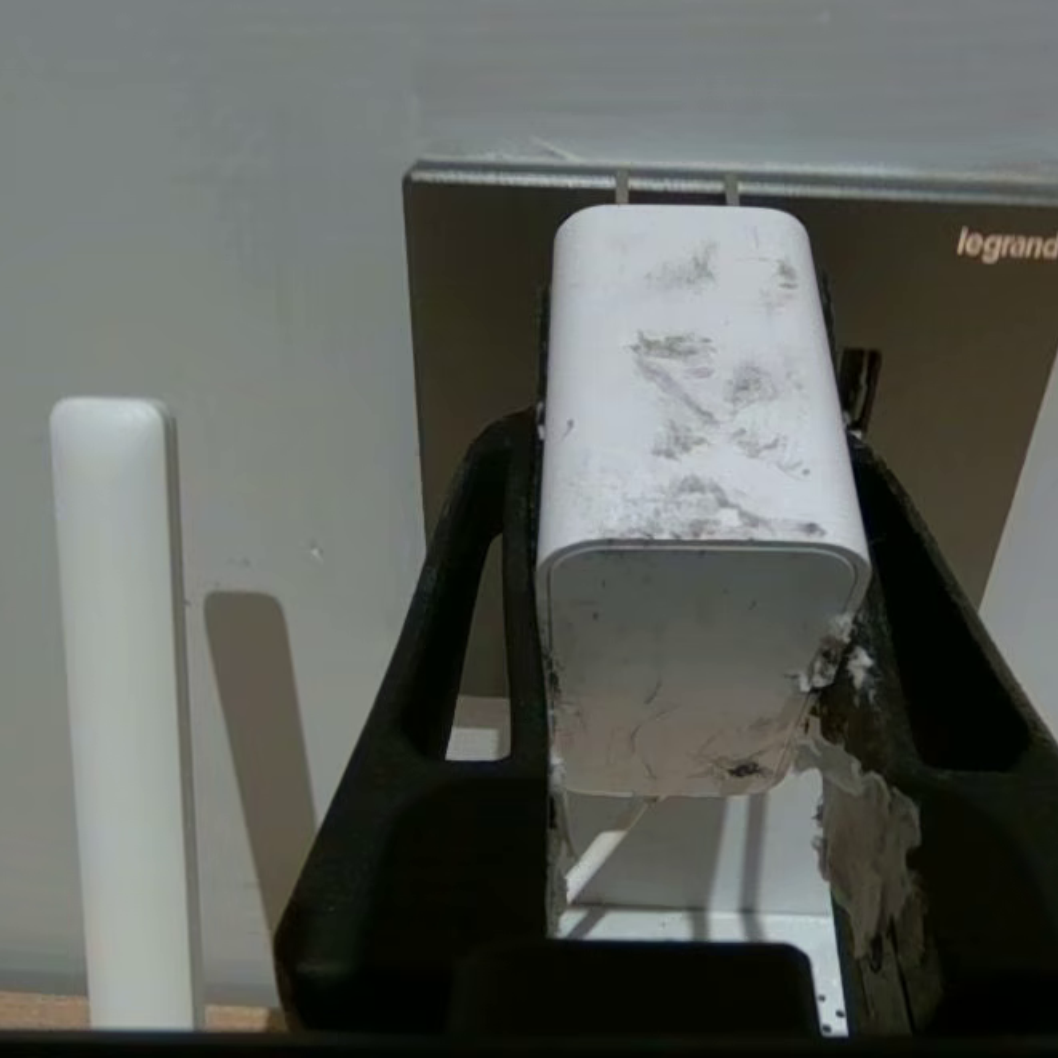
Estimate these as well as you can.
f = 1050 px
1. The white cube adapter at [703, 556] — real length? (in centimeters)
approximately 6.6 centimetres
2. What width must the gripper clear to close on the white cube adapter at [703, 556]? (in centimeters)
approximately 2.8 centimetres
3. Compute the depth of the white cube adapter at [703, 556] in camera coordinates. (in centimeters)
approximately 9.2 centimetres
